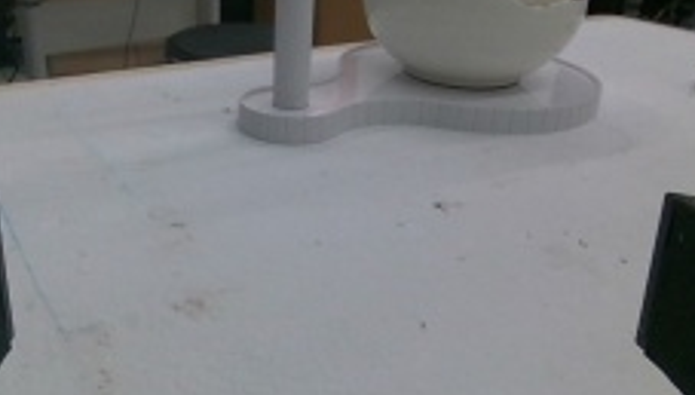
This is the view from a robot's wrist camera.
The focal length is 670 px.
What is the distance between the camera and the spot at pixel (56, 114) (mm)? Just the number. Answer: 366
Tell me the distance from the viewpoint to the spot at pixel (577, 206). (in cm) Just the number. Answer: 31.4
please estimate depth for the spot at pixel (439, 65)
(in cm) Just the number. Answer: 40.6
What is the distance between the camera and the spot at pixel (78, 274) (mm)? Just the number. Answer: 229
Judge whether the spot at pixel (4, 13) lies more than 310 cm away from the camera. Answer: no
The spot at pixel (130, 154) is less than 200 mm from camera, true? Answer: no
